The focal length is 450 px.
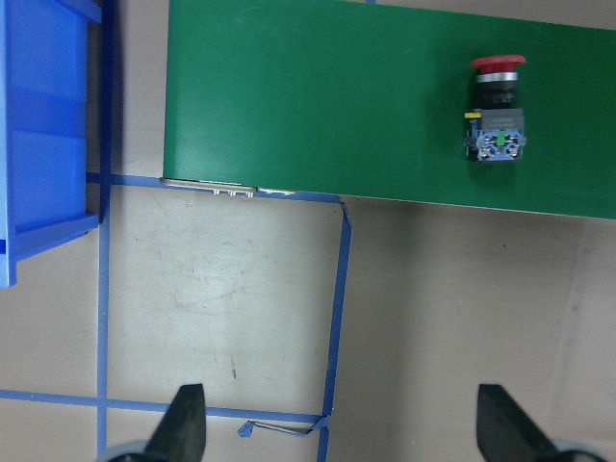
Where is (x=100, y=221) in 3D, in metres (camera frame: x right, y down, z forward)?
(-0.209, -0.011, 0.444)

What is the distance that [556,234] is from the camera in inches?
17.79

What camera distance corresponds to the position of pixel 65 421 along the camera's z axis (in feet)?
1.58

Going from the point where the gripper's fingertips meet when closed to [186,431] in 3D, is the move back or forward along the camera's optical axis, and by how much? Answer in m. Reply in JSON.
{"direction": "back", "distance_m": 0.036}

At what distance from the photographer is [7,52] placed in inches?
11.33

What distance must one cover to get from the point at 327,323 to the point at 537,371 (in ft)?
0.76

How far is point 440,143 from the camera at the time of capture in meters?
0.37

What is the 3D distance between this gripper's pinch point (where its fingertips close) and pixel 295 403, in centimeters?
34.5

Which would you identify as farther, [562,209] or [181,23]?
[562,209]

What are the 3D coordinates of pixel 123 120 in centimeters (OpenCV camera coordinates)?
(-17.9, -10.8, 42.8)

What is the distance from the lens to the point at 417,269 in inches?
17.97

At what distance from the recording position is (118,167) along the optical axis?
43.5 cm

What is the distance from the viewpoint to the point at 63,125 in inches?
15.06

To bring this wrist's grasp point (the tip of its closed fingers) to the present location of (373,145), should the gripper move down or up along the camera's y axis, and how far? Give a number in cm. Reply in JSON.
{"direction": "up", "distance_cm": 12.9}

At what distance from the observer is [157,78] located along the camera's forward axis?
16.59 inches

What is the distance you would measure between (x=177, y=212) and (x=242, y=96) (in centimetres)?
14.4

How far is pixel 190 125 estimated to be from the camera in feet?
1.19

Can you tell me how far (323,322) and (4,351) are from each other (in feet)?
1.10

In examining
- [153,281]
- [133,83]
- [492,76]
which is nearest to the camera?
[492,76]

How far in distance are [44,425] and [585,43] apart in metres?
0.64

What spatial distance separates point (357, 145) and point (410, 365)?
0.25m

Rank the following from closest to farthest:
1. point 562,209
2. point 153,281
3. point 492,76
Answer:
point 492,76
point 562,209
point 153,281

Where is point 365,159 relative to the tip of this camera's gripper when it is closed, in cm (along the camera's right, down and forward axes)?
(3.3, -11.9, 21.0)

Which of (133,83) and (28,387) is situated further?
(28,387)

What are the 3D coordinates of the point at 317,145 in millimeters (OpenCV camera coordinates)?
(5, -72, 368)

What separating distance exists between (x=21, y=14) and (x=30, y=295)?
0.900ft
